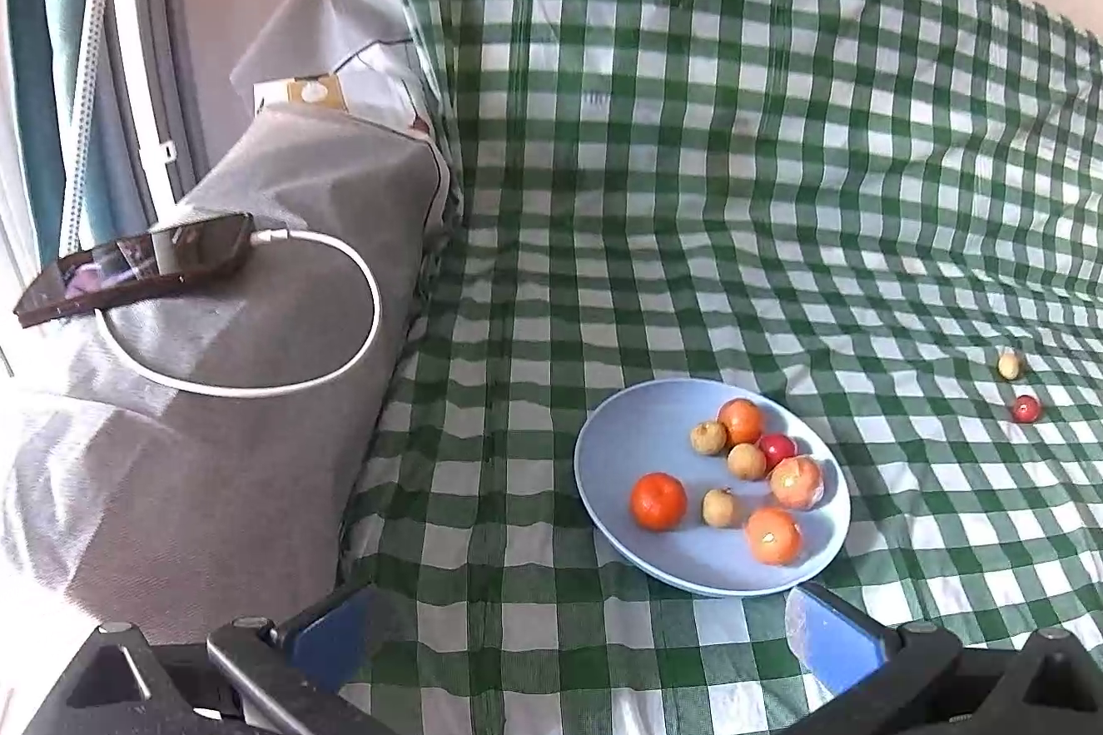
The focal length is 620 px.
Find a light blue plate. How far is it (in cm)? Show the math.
Pixel: (623, 440)
Endpoints: (575, 443), (846, 534)
Size in pixels = sqrt((846 - 575)^2 + (534 - 443)^2) = 286 px
Physical size: about 19.1 cm
Depth = focal length * physical size / size in pixels = 620 * 19.1 / 286 = 41.4 cm
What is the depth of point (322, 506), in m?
0.29
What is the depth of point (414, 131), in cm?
50.2
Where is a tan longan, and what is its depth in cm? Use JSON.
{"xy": [1010, 365], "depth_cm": 55.4}
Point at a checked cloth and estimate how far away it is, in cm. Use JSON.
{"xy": [772, 174], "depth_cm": 66.4}
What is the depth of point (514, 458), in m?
0.42
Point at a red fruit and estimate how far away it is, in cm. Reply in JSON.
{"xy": [1024, 409], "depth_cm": 51.3}
